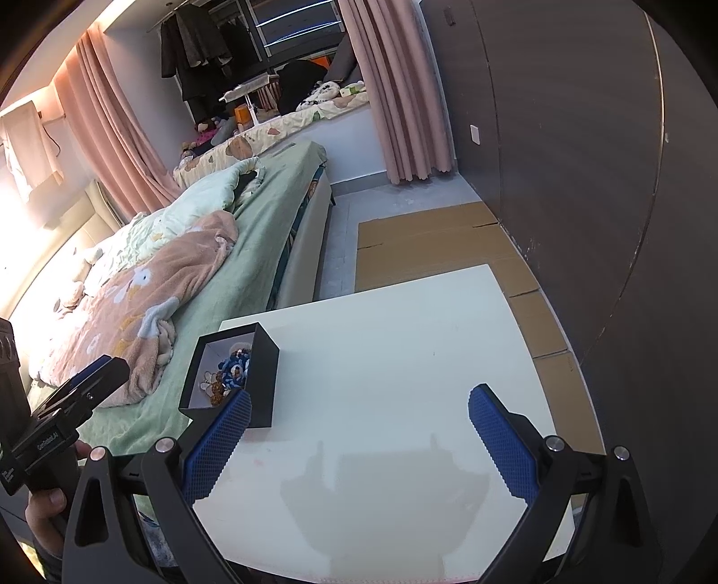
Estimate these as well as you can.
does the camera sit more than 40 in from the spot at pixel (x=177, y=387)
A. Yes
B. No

B

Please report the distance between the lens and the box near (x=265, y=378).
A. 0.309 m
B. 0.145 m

A

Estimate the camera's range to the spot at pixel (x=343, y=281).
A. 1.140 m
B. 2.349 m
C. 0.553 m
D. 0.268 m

A

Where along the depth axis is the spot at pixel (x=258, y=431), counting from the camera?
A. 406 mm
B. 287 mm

B

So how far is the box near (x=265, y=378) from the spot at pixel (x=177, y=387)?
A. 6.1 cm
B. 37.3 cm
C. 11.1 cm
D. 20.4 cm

D

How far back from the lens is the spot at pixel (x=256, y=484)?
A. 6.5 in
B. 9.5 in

B

